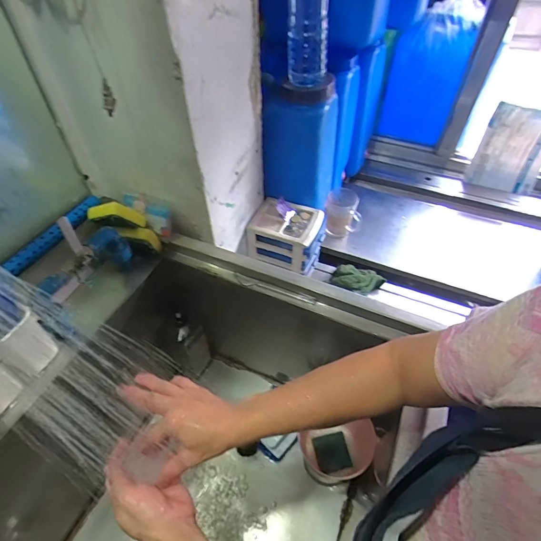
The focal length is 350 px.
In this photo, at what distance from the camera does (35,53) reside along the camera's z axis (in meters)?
0.553

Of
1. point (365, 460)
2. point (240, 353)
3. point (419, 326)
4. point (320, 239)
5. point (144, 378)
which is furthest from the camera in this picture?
point (240, 353)

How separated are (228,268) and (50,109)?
1.325 feet

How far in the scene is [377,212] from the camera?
1.104 meters

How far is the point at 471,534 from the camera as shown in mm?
232

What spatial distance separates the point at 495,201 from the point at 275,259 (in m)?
0.879

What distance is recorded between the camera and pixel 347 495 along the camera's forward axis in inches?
30.21

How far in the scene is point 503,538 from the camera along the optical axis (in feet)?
0.689

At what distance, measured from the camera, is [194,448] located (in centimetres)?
40.1

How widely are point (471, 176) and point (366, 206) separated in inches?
19.52

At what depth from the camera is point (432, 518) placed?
0.886 ft

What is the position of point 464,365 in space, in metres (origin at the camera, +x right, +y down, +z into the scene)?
(0.174, 0.086, 0.313)

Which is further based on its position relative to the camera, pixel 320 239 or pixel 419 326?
pixel 320 239

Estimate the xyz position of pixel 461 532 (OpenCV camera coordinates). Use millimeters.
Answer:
(132, 181, 241)

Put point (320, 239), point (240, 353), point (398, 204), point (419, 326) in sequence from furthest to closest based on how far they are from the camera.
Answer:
point (398, 204), point (240, 353), point (320, 239), point (419, 326)

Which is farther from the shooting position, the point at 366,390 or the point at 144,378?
the point at 144,378

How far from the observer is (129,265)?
697 mm

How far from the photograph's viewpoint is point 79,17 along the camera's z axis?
482 millimetres

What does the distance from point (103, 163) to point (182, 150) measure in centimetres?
20.6

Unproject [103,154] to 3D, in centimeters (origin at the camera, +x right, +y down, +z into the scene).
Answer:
(-32.0, -22.2, 66.8)

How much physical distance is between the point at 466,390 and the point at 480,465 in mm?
83

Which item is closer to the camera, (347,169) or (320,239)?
(320,239)

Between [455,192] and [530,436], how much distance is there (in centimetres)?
122.3
